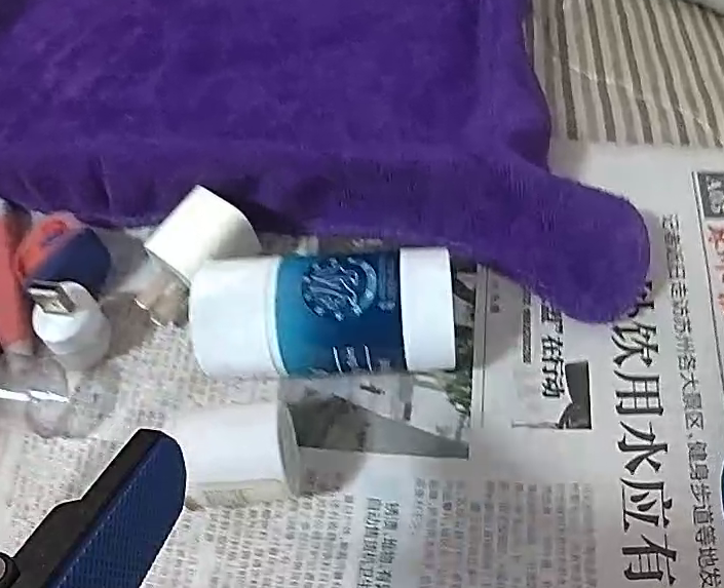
The surface at (423, 240) appears at a camera distance of 209 mm.
Measured in 3D, the distance from the surface at (423, 240) to the surface at (142, 537) is 141 mm.
The camera sees the surface at (490, 287) at a depth of 205 mm.
The surface at (142, 537) is at a depth of 95 mm.
Seen from the camera, the surface at (540, 182) lies at a depth of 178 mm.
By my estimate, the surface at (302, 483) is 181 mm from the camera.
The surface at (650, 412) is at a depth of 175 mm.
From the lens, the surface at (85, 437) is about 196 mm away.
